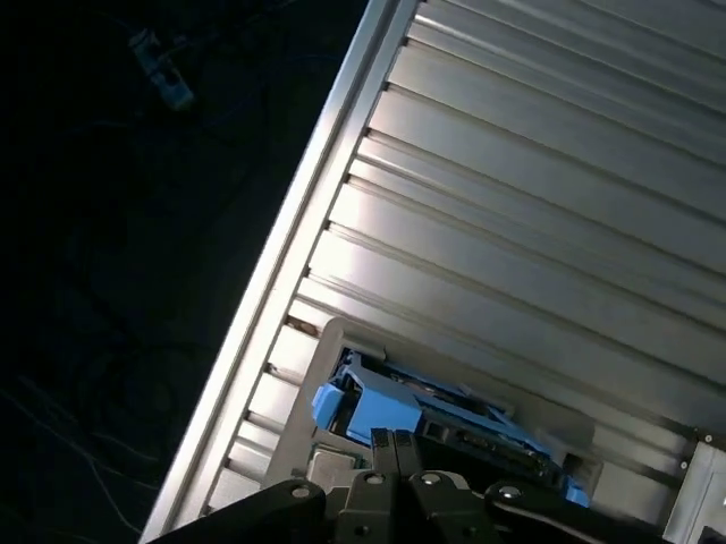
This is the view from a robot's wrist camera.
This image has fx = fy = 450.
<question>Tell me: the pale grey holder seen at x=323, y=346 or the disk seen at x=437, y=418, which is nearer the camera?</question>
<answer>Going with the disk.</answer>
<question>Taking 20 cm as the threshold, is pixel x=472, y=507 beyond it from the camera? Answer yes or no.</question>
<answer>no</answer>
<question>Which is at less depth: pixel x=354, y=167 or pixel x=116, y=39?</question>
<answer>Pixel x=354, y=167 is nearer.</answer>
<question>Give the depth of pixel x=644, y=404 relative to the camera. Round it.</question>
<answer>I'd say 34 cm.</answer>
